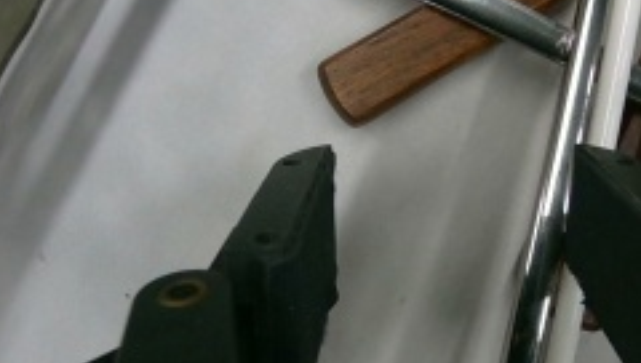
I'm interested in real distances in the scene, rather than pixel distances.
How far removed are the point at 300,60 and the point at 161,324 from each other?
82mm

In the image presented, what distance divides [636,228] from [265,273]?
48mm

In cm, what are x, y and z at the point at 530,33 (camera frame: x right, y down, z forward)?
(4.4, -3.1, 11.5)

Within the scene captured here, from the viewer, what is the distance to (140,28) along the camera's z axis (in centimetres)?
13.7

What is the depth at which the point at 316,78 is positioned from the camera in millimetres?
133

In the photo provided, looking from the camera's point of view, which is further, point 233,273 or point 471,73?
point 471,73

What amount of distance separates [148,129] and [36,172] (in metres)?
0.026

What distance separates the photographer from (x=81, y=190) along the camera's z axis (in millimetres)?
138

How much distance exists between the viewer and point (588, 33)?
10.2cm

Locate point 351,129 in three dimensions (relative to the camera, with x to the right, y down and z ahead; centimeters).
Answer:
(0.7, -1.2, 13.2)

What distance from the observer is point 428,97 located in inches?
5.15

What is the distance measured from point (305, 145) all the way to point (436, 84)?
0.033m

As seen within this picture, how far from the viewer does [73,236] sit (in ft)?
0.454

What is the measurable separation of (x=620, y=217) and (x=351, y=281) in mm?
68

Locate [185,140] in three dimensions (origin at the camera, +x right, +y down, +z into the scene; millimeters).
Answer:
(-30, -10, 136)

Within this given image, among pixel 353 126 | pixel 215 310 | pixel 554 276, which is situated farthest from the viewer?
pixel 353 126

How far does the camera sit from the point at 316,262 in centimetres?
8.2

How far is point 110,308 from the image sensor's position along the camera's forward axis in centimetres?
13.8

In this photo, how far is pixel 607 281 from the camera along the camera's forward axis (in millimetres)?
81

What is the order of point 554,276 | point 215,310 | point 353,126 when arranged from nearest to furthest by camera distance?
point 215,310 < point 554,276 < point 353,126

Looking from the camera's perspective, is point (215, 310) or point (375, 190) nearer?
point (215, 310)

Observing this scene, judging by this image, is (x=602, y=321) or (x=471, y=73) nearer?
(x=602, y=321)
